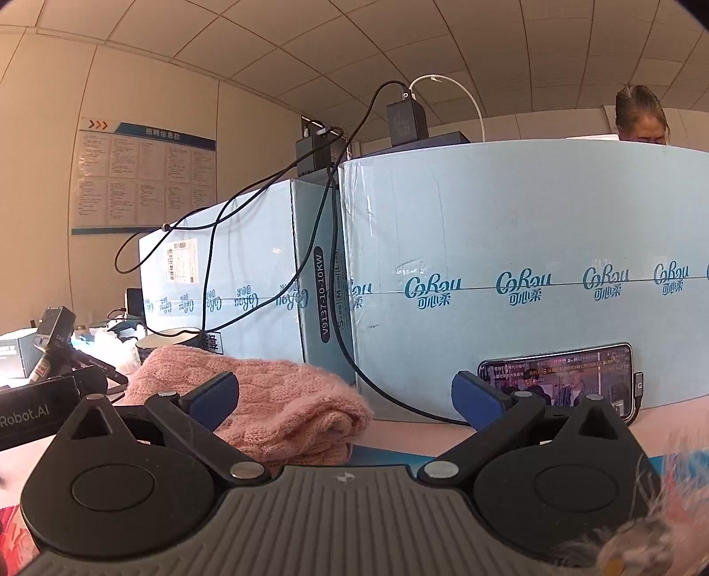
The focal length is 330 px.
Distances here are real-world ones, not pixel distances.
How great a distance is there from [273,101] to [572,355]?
135.00 inches

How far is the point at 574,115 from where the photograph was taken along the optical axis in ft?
8.959

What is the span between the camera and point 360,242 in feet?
1.063

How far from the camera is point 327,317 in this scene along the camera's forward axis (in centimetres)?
41.3

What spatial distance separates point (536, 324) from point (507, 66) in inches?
124.35

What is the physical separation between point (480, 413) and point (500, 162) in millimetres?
251

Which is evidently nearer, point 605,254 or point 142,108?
point 605,254

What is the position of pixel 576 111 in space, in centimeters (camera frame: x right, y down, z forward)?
(275.9, -216.5, 270.7)

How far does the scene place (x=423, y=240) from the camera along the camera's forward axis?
0.986 ft

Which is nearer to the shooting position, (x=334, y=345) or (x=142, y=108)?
(x=334, y=345)

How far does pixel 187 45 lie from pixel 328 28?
1049 mm

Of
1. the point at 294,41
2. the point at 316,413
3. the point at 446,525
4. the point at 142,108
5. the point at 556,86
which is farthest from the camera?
the point at 556,86

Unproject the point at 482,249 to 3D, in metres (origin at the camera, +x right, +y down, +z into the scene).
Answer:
(0.127, -0.042, 0.280)

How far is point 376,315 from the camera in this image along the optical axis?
0.324m

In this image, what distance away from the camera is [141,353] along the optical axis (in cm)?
42.8

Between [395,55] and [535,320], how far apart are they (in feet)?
9.248

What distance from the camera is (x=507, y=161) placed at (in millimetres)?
262

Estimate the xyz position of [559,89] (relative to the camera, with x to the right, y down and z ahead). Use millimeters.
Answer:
(2288, -2168, 2415)

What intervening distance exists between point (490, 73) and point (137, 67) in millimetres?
3013

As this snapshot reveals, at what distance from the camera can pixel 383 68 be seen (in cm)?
241.3

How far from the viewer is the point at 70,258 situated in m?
1.423

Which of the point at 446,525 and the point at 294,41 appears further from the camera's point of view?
the point at 294,41

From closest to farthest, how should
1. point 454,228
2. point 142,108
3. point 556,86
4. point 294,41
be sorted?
point 454,228 → point 142,108 → point 294,41 → point 556,86
